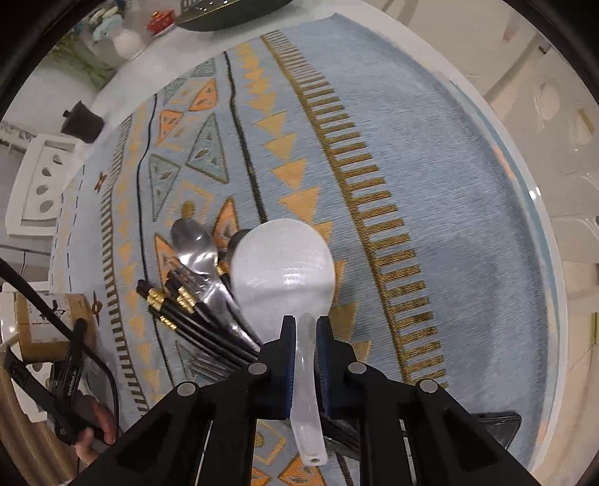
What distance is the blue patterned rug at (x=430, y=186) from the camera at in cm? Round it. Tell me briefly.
The camera is 13 cm from the blue patterned rug at (x=430, y=186).
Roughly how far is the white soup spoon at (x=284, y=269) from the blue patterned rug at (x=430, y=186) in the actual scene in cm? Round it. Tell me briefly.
Roughly 11 cm in a straight line.
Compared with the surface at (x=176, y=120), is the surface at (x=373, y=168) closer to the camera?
Yes
